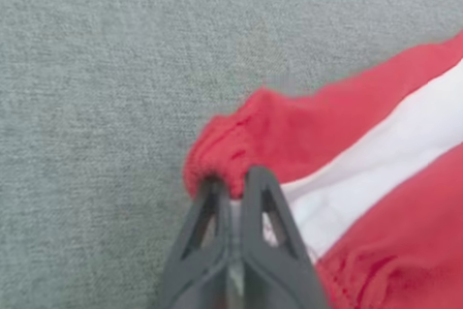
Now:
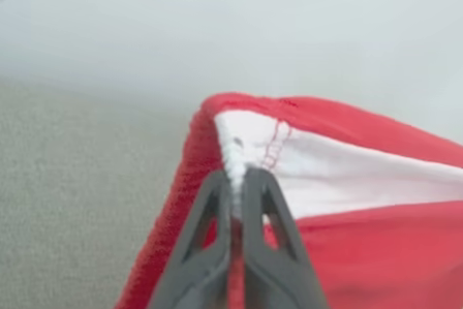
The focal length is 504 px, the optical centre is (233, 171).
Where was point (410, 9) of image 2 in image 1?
out of view
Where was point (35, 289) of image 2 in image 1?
out of view
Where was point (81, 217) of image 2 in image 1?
out of view
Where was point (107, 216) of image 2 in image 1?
out of view
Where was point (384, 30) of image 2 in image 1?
out of view
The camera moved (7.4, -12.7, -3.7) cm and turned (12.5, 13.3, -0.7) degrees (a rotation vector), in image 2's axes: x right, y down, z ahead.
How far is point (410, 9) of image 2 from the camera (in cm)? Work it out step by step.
Match in image 1: out of view, so can't triangulate
Depth by eye ≈ 81.5 cm
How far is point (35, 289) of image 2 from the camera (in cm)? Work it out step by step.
Match in image 1: out of view, so can't triangulate
Depth by eye ≈ 30.2 cm
